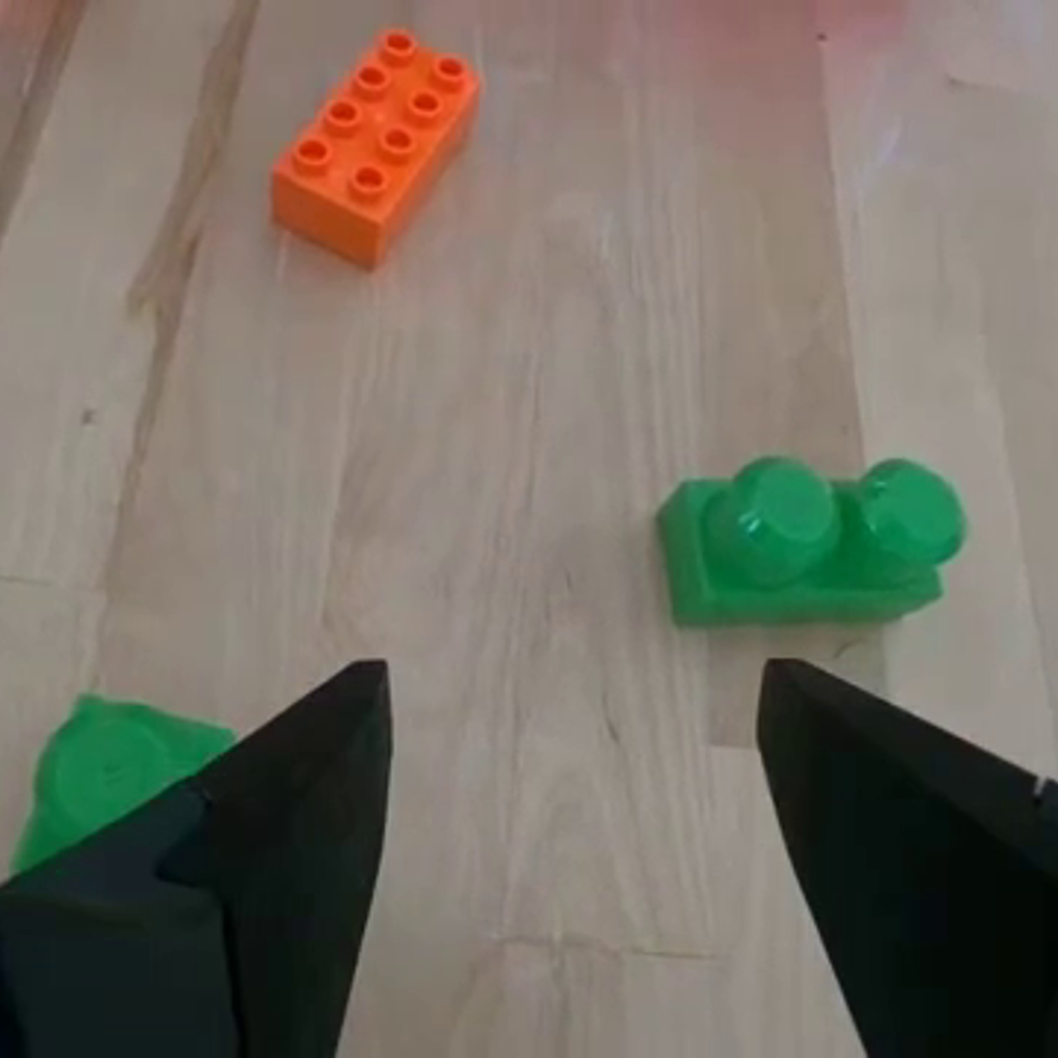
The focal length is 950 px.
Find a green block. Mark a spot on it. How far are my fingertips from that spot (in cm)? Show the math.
Where the fingertips would meet: pixel (577, 698), depth ≈ 10.9 cm
Green block: pixel (794, 548), depth ≈ 20.4 cm
Ahead = object depth - fingertip depth = 20.4 - 10.9 = 9.5 cm
Right of the fingertips ≈ 5.6 cm
Down from the fingertips ≈ -1.6 cm
Straight-line distance = √(ahead² + right² + down²) = √(9.5² + 5.6² + (-1.6)²) = 11.1 cm
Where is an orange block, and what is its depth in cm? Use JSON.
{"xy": [357, 171], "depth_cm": 24.0}
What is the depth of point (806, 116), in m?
0.315
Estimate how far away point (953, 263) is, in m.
0.300
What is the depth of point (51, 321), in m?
0.233
